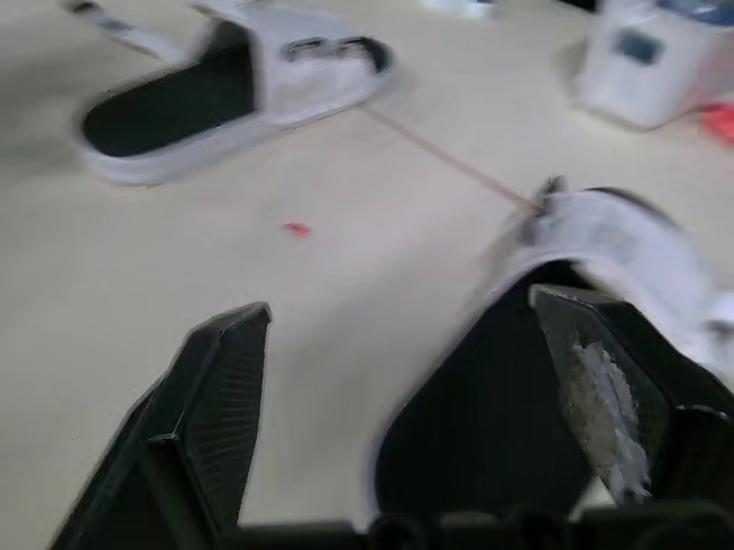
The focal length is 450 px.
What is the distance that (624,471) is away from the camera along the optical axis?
0.227 feet

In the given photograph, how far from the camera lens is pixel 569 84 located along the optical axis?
0.367 metres

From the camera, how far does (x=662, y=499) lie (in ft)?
0.203

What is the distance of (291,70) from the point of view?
276mm

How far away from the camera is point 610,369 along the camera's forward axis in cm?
7.1

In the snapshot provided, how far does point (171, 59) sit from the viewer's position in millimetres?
338

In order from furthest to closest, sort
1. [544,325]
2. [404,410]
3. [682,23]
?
[682,23], [404,410], [544,325]

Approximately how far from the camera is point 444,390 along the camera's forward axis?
175mm

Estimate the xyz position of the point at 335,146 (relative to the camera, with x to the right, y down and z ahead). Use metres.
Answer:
(-0.021, -0.085, 0.292)

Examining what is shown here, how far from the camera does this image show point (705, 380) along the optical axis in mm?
61

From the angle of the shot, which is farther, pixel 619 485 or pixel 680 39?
pixel 680 39

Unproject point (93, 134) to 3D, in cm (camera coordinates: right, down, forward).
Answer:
(-16.1, -8.3, 26.0)

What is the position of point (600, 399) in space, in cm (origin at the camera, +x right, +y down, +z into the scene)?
(3.9, 2.1, 7.5)

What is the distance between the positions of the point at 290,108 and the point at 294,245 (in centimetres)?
10.7

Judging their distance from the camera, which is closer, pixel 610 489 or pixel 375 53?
pixel 610 489

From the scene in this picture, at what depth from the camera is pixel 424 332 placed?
0.673ft

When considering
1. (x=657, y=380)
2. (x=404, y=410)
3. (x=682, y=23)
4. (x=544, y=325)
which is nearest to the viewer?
(x=657, y=380)

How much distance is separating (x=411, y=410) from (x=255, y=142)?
0.663ft

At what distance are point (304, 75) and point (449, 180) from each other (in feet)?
0.370

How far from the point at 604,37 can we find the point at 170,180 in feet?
1.009

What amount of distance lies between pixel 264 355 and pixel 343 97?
248 millimetres

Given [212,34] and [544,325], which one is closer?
[544,325]

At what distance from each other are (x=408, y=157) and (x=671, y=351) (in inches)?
9.56
